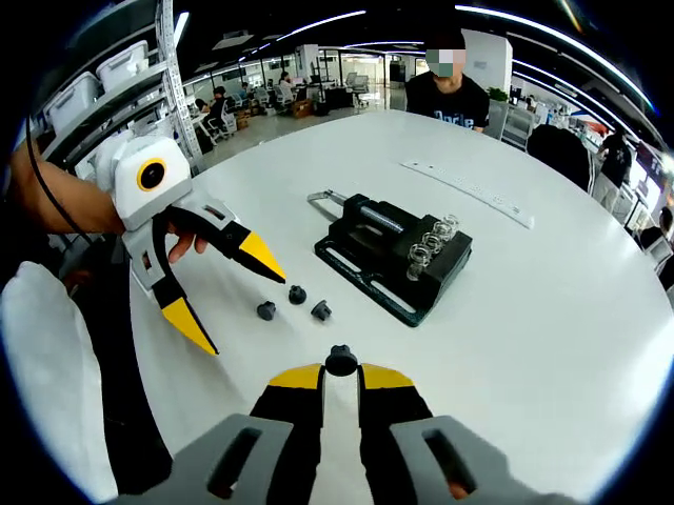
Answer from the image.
Query: How far from the black vise located at x=395, y=258 is the small dark rubber stopper located at x=340, y=359? Answer in a sentence.
Result: Going straight from the small dark rubber stopper located at x=340, y=359 to the black vise located at x=395, y=258 covers 11.8cm.
Query: Could you tell me how far apart pixel x=353, y=448 and pixel x=329, y=435 really are? Answer in a sentence.
Result: The estimated distance from pixel x=329, y=435 to pixel x=353, y=448 is 2.3cm.
Query: For this image, is the camera closer to the black vise located at x=395, y=258 or not, when compared with the small dark rubber stopper located at x=340, y=359?
Result: No.
